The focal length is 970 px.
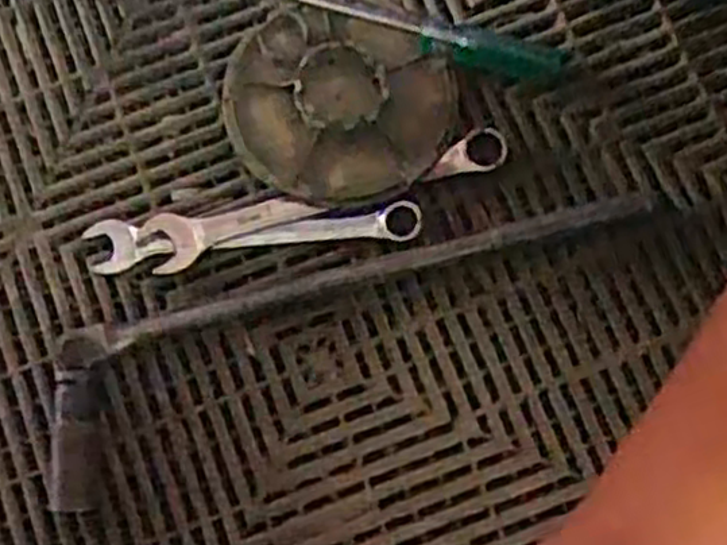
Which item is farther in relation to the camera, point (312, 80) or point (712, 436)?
point (312, 80)

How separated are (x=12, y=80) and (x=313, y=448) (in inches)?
11.79

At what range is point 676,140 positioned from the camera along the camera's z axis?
1.956ft

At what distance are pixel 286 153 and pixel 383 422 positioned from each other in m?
0.171

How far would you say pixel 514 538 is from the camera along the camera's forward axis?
56.2 cm

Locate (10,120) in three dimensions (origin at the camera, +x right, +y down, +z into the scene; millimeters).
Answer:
(-224, -96, 599)

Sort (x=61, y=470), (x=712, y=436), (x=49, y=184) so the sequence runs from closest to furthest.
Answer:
(x=712, y=436), (x=61, y=470), (x=49, y=184)

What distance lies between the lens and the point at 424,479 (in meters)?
0.568

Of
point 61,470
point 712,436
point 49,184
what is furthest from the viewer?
point 49,184

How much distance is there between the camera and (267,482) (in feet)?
1.863

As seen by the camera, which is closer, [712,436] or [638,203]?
[712,436]

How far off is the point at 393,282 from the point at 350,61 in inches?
5.49

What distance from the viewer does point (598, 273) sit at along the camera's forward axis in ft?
1.923

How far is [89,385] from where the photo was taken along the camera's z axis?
21.69 inches

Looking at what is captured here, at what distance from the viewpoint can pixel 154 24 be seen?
24.15 inches

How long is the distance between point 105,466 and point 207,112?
8.75 inches

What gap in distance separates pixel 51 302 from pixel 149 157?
4.24 inches

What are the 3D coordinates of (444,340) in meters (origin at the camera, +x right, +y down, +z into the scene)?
(0.048, 0.040, 0.582)

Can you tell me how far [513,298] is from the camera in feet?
1.921

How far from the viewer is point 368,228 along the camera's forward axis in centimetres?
58.7

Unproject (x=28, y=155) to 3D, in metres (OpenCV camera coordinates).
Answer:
(-0.212, -0.074, 0.600)

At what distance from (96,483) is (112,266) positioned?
0.421ft
